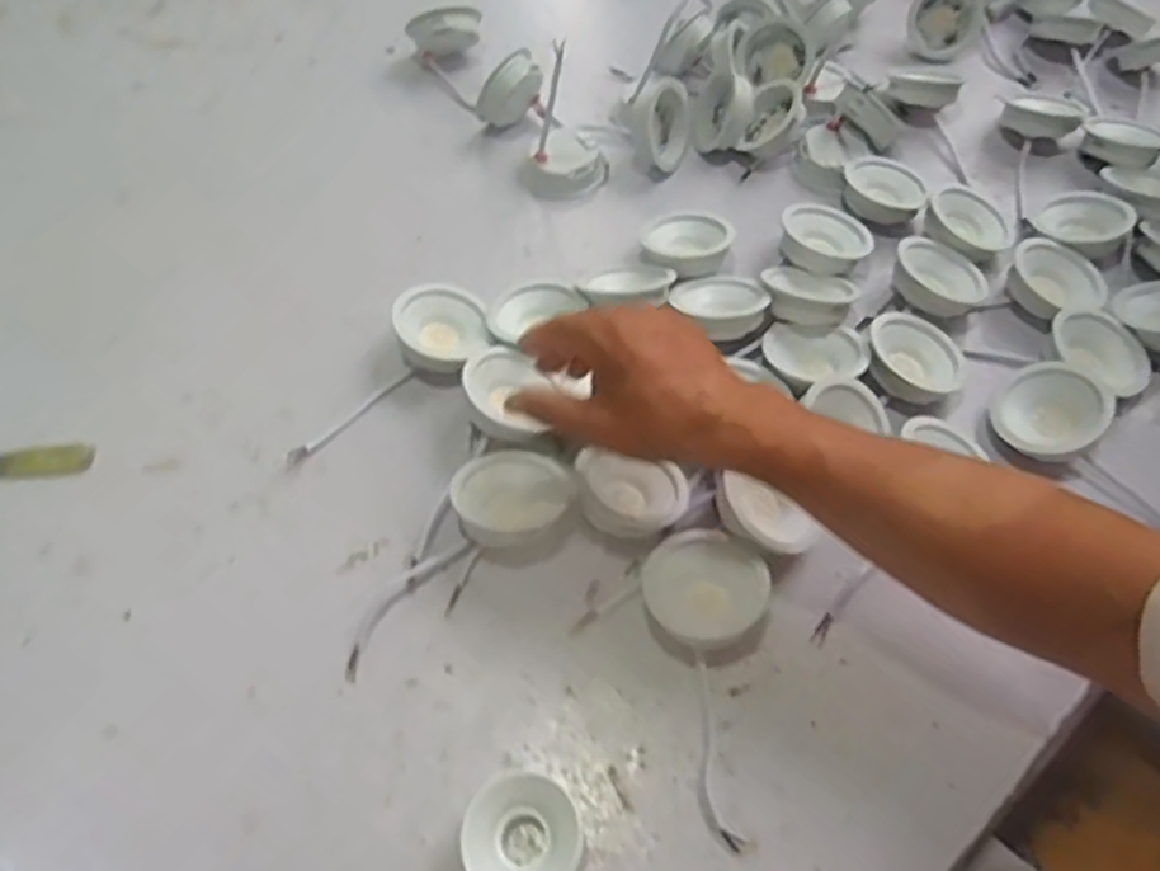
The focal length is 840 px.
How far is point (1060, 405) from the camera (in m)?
0.549
